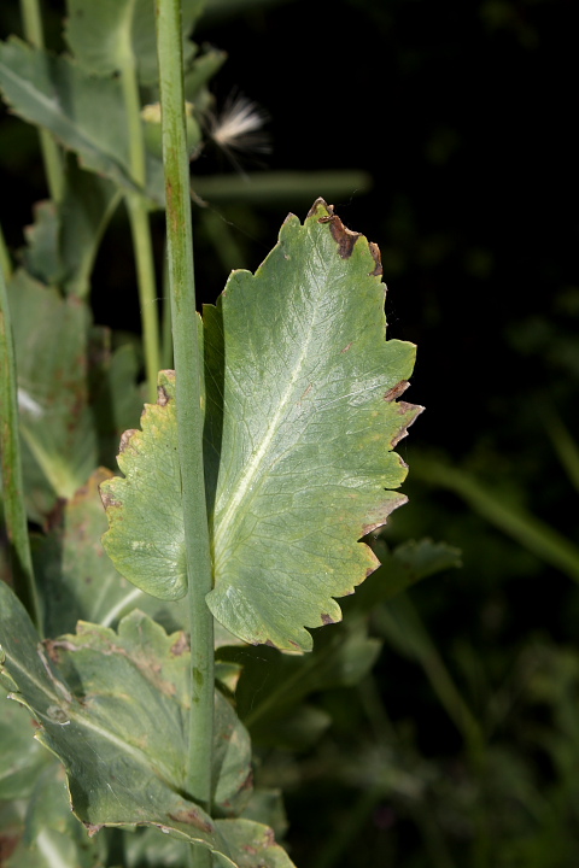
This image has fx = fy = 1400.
[request] the large toothed leaf at (278, 443), width
(in m)
[reply] 0.054 m.
[request] Do you think the plant stem at (139, 218) or the large toothed leaf at (278, 443) is closer to the camera?
[reply] The large toothed leaf.
[request] How far away does the leaf midrib at (264, 446) sit from the point where this was shot? (in m)
[reply] 0.294 m.
[request] what is distance between the large toothed leaf at (278, 443) and the leaf midrib at (264, 446)
(in m)
[reply] 0.003 m.
